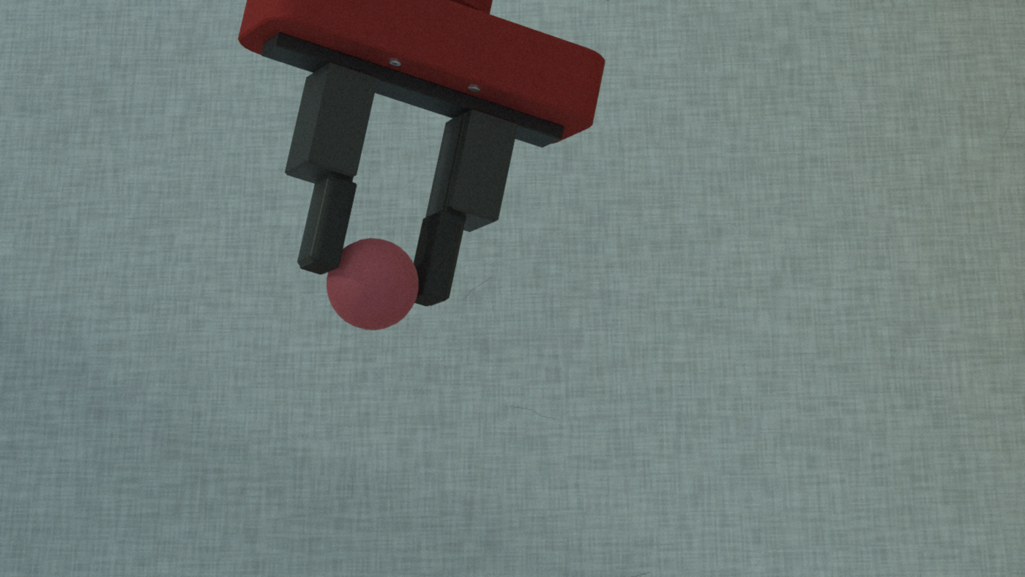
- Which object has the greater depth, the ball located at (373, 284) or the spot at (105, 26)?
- The spot at (105, 26)
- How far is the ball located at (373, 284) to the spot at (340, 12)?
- About 10.4 cm
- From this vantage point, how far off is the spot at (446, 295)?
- About 111.6 cm
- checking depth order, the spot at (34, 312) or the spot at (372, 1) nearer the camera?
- The spot at (372, 1)
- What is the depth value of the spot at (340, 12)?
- About 109.5 cm
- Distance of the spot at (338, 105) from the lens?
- About 110.4 cm
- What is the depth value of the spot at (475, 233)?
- About 134.5 cm
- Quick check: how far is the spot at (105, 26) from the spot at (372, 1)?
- About 35.0 cm
